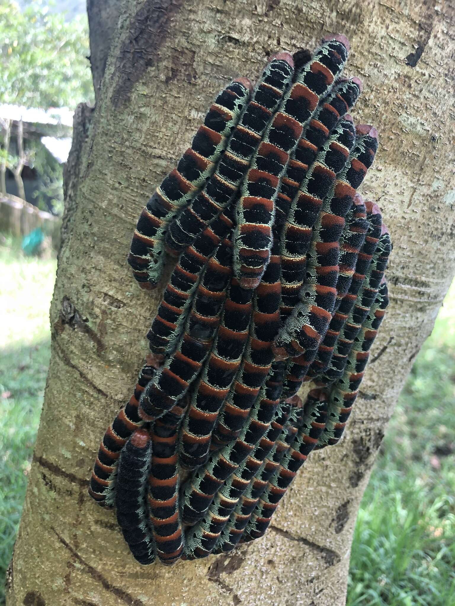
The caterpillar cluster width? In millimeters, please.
My estimate is 93 millimeters.
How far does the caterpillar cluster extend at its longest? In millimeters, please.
Best guess, 210 millimeters.
